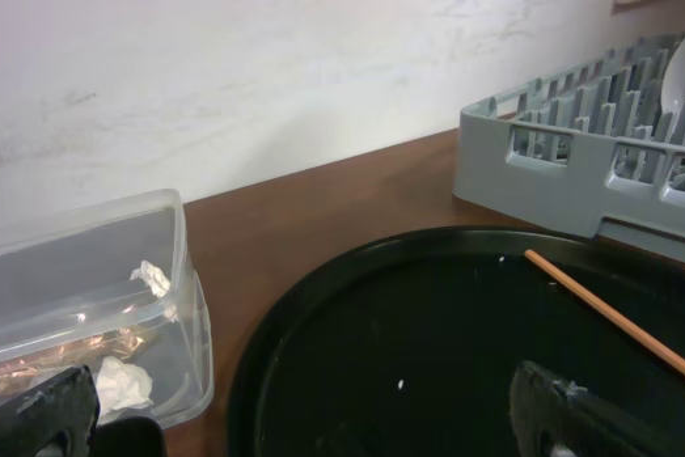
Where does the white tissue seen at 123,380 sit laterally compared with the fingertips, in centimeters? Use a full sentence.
The lateral move that lines the hand up with the white tissue seen at 123,380 is 12 centimeters left.
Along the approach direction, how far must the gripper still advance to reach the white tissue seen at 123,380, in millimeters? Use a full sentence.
The white tissue seen at 123,380 lies ahead of the gripper tips, along the gripper axis, by 146 millimeters.
